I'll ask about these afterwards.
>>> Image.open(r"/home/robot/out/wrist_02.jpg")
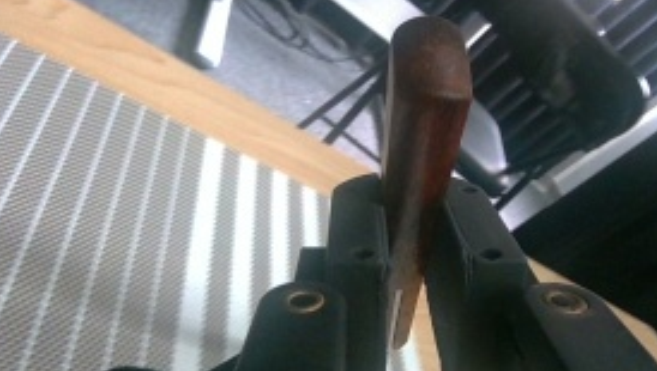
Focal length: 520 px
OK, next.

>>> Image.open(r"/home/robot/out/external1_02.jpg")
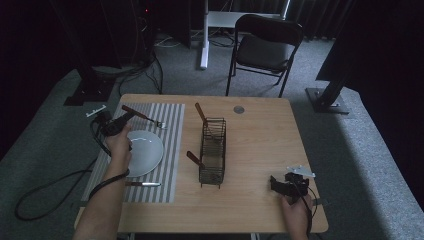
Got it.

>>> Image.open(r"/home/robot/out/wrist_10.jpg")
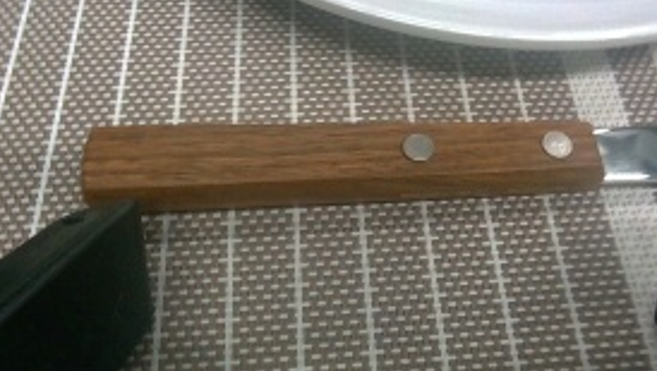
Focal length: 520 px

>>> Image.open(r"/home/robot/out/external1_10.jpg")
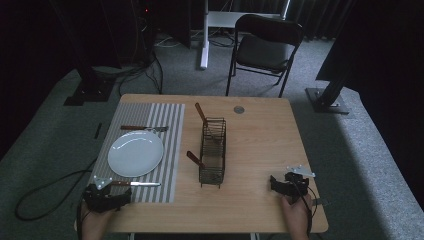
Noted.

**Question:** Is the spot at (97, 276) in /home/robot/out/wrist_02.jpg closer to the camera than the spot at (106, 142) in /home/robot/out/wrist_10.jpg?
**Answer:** No

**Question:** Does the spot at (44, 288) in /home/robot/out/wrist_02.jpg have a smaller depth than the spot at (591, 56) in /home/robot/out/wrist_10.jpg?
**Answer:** No

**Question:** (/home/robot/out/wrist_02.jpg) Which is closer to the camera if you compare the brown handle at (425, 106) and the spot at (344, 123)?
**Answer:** The brown handle at (425, 106)

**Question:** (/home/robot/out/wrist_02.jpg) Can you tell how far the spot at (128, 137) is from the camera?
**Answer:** 26.7 cm

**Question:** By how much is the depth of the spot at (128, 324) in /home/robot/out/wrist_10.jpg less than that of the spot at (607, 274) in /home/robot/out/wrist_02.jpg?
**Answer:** 147.3 cm

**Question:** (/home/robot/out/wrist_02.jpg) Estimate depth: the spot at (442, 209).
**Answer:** 9.3 cm

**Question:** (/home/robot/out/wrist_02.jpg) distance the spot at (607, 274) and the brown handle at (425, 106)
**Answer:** 172.6 cm

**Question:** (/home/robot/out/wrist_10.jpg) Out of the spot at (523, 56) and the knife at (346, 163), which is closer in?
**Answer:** The knife at (346, 163)

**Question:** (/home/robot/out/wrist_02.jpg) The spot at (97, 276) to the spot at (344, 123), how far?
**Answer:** 96.0 cm

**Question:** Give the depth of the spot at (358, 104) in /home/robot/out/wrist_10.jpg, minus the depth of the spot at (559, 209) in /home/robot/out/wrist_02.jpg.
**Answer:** -141.2 cm

